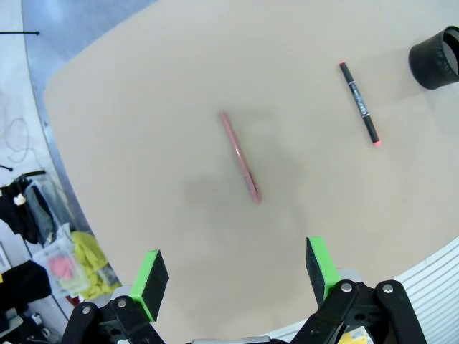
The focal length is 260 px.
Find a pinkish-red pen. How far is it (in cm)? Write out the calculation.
Position in the image: (239, 155)
Endpoints: (221, 112), (259, 202)
Apparent span = √((259 − 221)² + (202 − 112)²) = 98 px
Physical span ≈ 14.4 cm
Distance = focal length × physical span / apparent span = 260 × 14.4 / 98 = 38.2 cm
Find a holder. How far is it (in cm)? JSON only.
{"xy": [436, 57], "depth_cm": 25.8}
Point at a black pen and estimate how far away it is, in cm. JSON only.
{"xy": [359, 104], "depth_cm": 34.5}
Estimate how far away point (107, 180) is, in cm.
40.8
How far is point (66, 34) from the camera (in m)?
1.339
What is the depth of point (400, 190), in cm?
36.1
